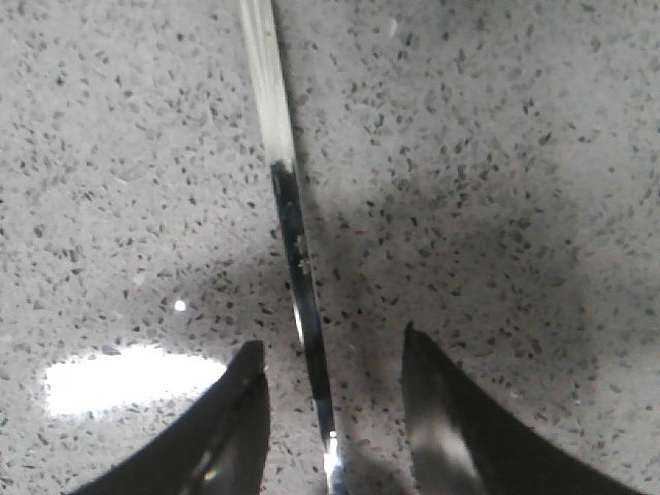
> What's the 3D distance the slim metal handle at <284, 206> to the spot at pixel <635, 294> in inches?
4.0
> Estimate the distance between the camera and the spot at pixel <150, 384>. Use inches.
5.7
> Can you estimate how far the spot at pixel <292, 419> is from the spot at pixel <180, 272> in inches?
2.1
